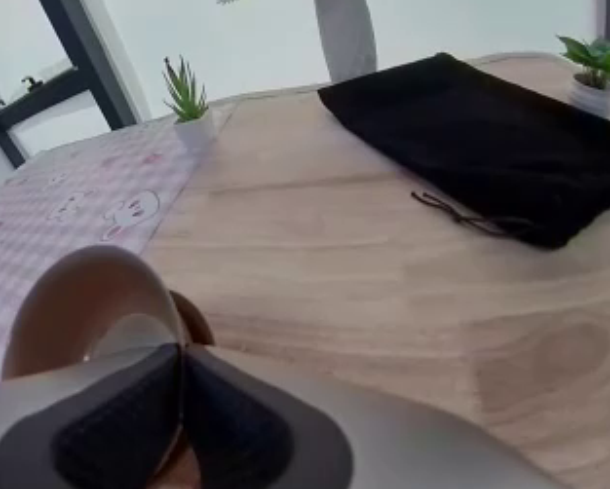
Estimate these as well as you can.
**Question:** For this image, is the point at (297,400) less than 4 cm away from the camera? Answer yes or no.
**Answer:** No

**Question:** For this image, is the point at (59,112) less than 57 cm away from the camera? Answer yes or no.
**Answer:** No

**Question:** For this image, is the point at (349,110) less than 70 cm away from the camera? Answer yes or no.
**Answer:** Yes

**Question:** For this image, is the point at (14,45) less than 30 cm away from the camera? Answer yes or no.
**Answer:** No

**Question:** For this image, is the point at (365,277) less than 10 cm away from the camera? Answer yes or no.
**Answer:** No

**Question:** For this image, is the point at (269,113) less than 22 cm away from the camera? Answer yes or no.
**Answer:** No

